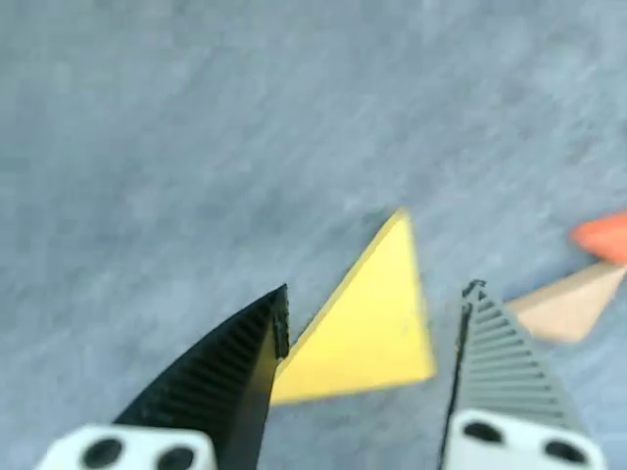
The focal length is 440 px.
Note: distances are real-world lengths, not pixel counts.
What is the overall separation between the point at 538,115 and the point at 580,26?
0.03 m

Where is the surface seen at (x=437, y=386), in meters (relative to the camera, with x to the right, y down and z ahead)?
(0.050, 0.060, 0.178)

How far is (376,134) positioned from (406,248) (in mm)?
40

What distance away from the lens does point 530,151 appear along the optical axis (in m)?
0.14

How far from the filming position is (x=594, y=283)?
0.484 ft

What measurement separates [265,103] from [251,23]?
2.1 centimetres

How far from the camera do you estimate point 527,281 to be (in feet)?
0.51

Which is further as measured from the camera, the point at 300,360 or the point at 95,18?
the point at 300,360

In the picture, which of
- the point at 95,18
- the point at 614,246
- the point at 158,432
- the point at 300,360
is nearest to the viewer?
the point at 158,432

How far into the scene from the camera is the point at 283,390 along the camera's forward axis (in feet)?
0.57

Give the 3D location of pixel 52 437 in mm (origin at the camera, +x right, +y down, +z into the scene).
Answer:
(-113, 87, 191)

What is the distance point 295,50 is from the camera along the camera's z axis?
0.12 m

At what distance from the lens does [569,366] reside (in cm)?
17.3

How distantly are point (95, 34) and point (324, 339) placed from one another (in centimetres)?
12.1

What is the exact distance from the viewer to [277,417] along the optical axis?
7.29 inches

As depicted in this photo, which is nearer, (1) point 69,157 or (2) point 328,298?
(1) point 69,157

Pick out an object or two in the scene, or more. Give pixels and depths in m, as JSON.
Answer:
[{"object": "yellow triangle", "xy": [367, 334], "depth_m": 0.163}]

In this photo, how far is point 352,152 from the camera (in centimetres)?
13.6
